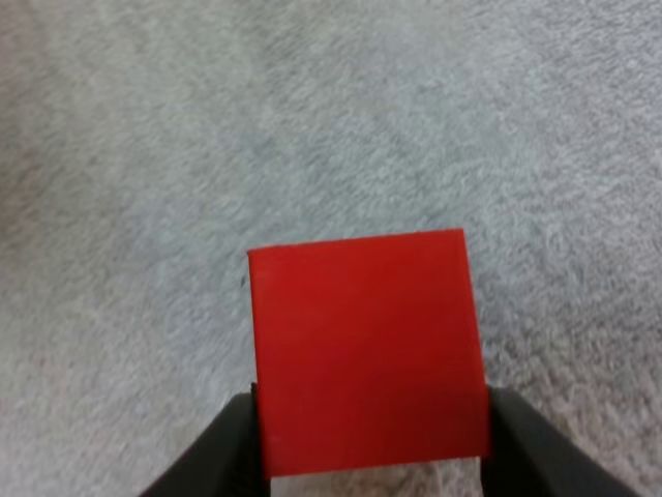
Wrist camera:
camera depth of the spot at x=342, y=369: 10 centimetres
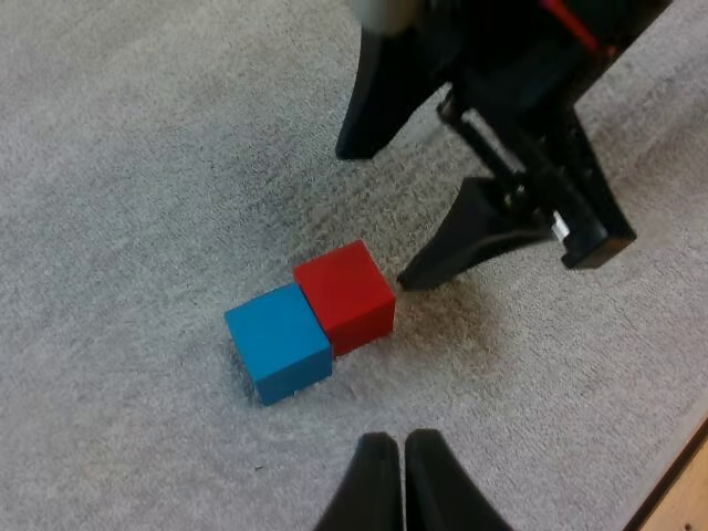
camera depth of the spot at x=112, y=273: 38 centimetres
